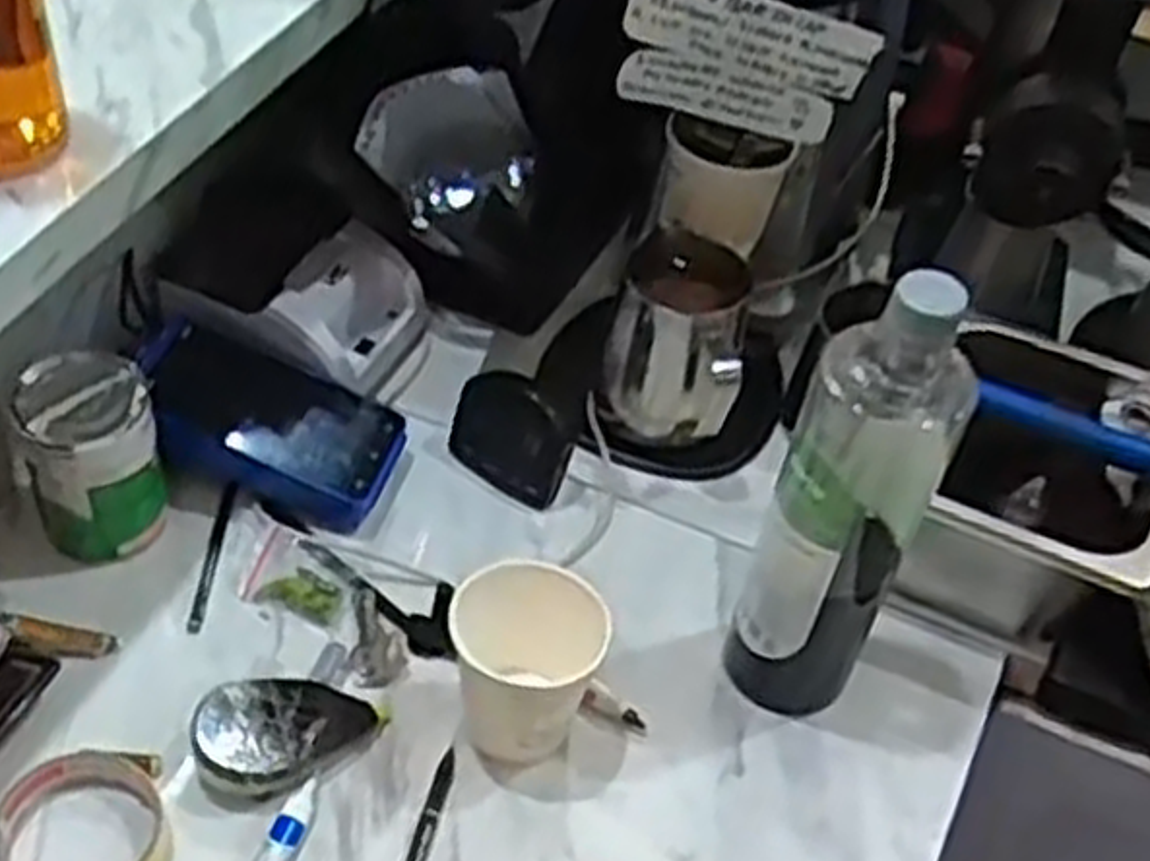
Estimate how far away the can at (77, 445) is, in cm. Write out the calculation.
Edge pixels: (87, 350), (87, 566)
Real size ≈ 12.2 cm
Apparent size = 566 - 350 = 216 px
Focal length ≈ 1400 px
Depth = focal length * real size / apparent size = 1400 * 12.2 / 216 = 79.1 cm
